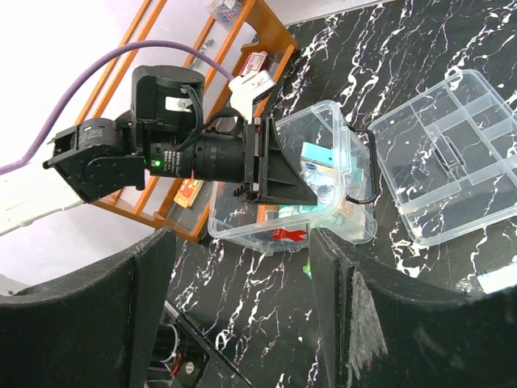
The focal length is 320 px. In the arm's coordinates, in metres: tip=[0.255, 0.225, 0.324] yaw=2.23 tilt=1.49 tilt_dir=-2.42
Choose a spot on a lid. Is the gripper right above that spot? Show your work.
Lid: at (447, 143)
Spot straight below the gripper: (430, 327)
Error right in the picture ≈ 0.088 m
Error up in the picture ≈ 0.209 m
Picture right, in the arm's axes = (cos(yaw), sin(yaw)) = (cos(2.23), sin(2.23)) = (-0.612, 0.790)
Picture up, in the arm's axes = (-sin(yaw), cos(yaw)) = (-0.790, -0.612)
Move = error right * picture right + error up * picture up = 0.088 * (-0.612, 0.790) + 0.209 * (-0.790, -0.612) = (-0.219, -0.058) m
Goal = tip + move = (0.255, 0.225) + (-0.219, -0.058) = (0.036, 0.167) m
Length of the move = sqrt((-0.219)^2 + (-0.058)^2) = 0.227 m
Lined up (within 0.02 m)? 0.227 >= 0.02, so no
